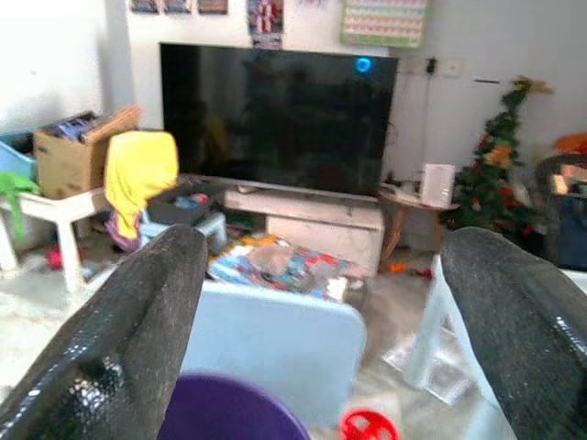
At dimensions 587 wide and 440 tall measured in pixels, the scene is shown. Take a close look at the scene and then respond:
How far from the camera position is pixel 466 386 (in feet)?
4.100

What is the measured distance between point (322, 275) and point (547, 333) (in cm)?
145.7

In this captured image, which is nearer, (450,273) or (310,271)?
(450,273)

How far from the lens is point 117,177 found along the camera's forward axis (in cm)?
150.2

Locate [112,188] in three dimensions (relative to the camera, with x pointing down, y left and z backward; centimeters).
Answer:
(-9.9, 73.5, -151.1)

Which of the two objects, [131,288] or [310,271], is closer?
[131,288]

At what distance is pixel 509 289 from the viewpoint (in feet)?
0.237

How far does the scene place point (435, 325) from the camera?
43.85 inches

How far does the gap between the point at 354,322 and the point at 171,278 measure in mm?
476

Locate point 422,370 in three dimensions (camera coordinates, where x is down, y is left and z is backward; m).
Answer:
(0.509, -0.415, -1.192)

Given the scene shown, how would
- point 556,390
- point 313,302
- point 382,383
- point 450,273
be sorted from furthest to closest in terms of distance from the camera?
point 382,383 > point 313,302 > point 450,273 > point 556,390

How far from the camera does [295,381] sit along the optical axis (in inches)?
21.49

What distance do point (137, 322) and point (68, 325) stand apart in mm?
11

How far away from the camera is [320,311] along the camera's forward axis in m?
0.519

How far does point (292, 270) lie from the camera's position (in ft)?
5.076

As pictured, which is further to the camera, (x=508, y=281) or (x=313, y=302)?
(x=313, y=302)

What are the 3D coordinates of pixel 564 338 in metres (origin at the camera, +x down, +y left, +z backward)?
(0.020, -0.044, -0.060)

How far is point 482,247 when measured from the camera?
87 millimetres

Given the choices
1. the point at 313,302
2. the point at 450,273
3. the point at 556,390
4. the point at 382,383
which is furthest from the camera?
the point at 382,383

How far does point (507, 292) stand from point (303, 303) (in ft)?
1.513

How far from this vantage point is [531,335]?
6.6 centimetres

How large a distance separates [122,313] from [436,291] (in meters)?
1.133

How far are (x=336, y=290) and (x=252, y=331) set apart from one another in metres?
0.667
